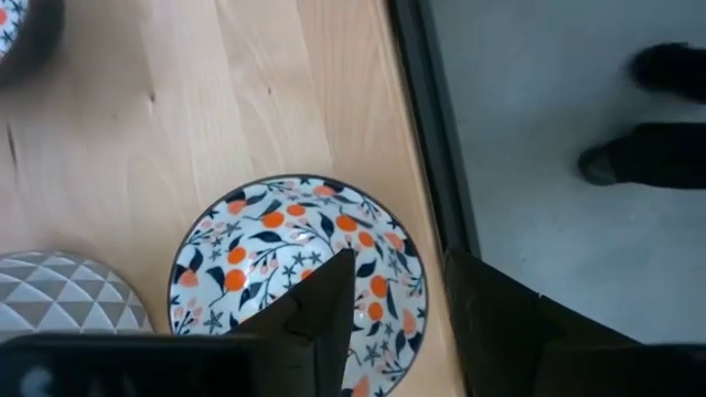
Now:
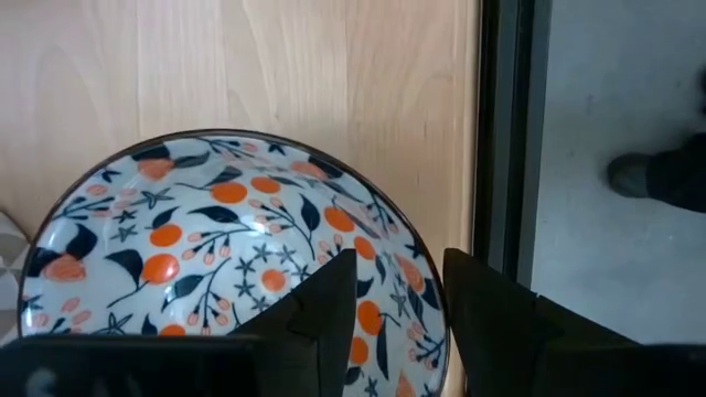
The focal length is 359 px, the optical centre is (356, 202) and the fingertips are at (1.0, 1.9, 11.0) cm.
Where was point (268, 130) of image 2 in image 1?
[294, 172]
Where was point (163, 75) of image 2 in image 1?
[208, 159]
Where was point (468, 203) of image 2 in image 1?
[425, 200]
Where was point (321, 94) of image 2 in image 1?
[312, 148]
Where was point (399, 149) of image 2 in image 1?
[369, 174]
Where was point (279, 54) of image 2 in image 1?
[280, 129]
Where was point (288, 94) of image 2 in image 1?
[290, 152]
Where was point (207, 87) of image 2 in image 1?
[238, 158]
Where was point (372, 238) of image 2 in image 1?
[368, 229]
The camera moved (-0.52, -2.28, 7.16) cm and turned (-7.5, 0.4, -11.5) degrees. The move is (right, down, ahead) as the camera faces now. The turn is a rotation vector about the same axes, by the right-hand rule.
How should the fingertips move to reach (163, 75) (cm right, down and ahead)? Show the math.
Same point in image 1: (208, 159)
Lens distortion: small
Without the rotation = (208, 159) rotated by (7.5, -0.4, 11.5) degrees = (217, 80)
Disparity in x = 217 - 163 = 54 px
Pixels from centre = 217 - 356 = -139 px
Depth = (focal length · move right - pixels from centre · move ahead) / disparity = (359 · (-0.52) - (-139) · 7.16) / 54 = (-186.68 - (-995.24)) / 54 = 808.56 / 54 = 15.0 cm
Right of the camera = (x - centre x) · depth / focal length = (163 - 356) · 15.0 / 359 = -8.1 cm
Down from the camera = (y - centre y) · depth / focal length = (75 - 202) · 15.0 / 359 = -5.3 cm
From the fingertips = (right, down, depth) - fingertips = (-8.1, -5.3, 15.0) - (1.0, 1.9, 11.0) = (-9.1, -7.2, 4.0) cm
Would closing now pinch that exact spot? no
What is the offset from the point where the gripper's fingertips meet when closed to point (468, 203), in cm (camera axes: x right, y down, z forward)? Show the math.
Same point in image 1: (425, 200)
Lens distortion: small
Without the rotation = (425, 200) rotated by (7.5, -0.4, 11.5) degrees = (427, 167)
Disparity in x = 427 - 468 = -41 px
Pixels from centre = 427 - 356 = 71 px
Depth = (focal length · move right - pixels from centre · move ahead) / disparity = (359 · (-0.52) - 71 · 7.16) / (-41) = (-186.68 - 508.36) / (-41) = -695.04 / (-41) = 17.0 cm
Right of the camera = (x - centre x) · depth / focal length = (468 - 356) · 17.0 / 359 = 5.3 cm
Down from the camera = (y - centre y) · depth / focal length = (203 - 202) · 17.0 / 359 = 0.0 cm
From the fingertips = (right, down, depth) - fingertips = (5.3, 0.0, 17.0) - (1.0, 1.9, 11.0) = (4.3, -1.9, 6.0) cm
Would closing now pinch that exact spot? no
